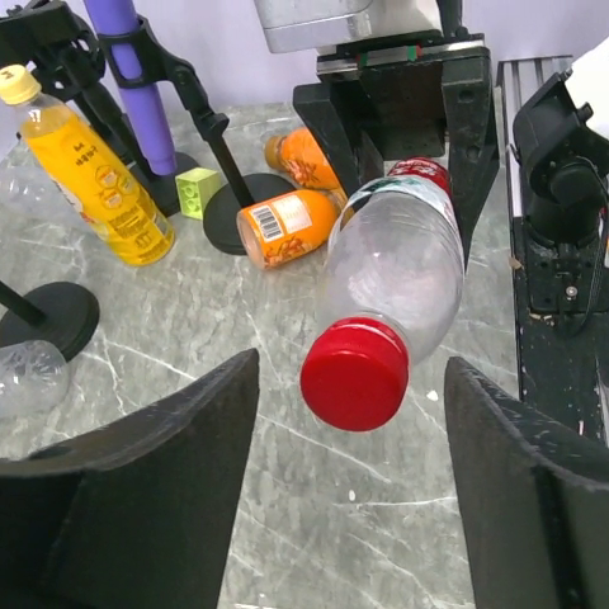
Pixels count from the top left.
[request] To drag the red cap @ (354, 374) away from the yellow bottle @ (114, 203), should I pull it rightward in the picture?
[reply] Yes
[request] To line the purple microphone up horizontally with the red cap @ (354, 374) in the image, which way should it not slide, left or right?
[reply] Left
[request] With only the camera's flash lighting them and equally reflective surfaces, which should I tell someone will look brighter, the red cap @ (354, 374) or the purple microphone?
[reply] The red cap
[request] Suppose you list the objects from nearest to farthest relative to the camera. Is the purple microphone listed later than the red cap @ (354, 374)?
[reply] Yes
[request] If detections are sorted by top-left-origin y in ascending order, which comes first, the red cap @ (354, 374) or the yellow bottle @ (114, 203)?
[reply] The yellow bottle
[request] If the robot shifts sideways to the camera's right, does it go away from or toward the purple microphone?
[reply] Away from
